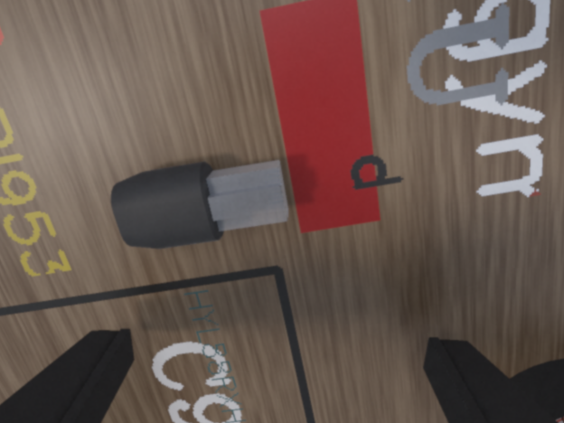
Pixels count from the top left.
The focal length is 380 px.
the plug near (196, 202) camera depth (mm): 75
the spot at pixel (76, 93) camera depth (mm): 80
the spot at pixel (153, 402) depth estimate (mm): 110
farther item, the spot at pixel (15, 42) vs the spot at pixel (331, 399): spot at pixel (331, 399)
lens-to-spot at pixel (60, 164) distance (mm): 86
d(the spot at pixel (15, 42), the plug near (196, 202)) (mm): 50
the spot at pixel (392, 311) distance to camera (mm): 97
